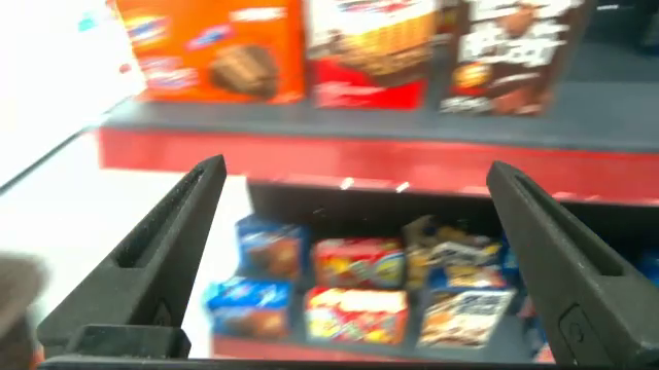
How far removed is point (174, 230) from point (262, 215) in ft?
1.847

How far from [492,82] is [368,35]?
0.115m

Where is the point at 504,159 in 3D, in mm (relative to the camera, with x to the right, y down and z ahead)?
(142, -24, 274)

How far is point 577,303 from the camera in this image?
0.257 ft

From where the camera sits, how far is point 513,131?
0.959ft

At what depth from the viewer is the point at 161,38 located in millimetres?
310

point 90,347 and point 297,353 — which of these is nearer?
point 90,347

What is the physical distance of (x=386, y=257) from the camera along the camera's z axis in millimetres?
580

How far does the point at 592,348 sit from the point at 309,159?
0.238m

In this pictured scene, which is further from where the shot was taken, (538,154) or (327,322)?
(327,322)

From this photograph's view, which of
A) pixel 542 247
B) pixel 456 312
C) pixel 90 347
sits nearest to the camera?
pixel 90 347

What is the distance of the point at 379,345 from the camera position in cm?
54.8

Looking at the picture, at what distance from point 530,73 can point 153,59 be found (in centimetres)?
33.9

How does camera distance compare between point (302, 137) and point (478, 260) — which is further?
point (478, 260)

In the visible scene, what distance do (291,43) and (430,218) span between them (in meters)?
0.373

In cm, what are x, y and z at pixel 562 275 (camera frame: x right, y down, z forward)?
(5.8, 2.1, 8.3)

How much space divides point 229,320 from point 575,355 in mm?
549

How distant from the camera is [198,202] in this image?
0.101m

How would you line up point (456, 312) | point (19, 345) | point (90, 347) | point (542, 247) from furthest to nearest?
point (456, 312) > point (19, 345) > point (542, 247) > point (90, 347)

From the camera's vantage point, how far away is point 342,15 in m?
0.281

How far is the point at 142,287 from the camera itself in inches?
2.86

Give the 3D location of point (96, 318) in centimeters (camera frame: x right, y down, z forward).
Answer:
(-4.5, 2.5, 6.6)

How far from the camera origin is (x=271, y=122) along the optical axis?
31.0 cm
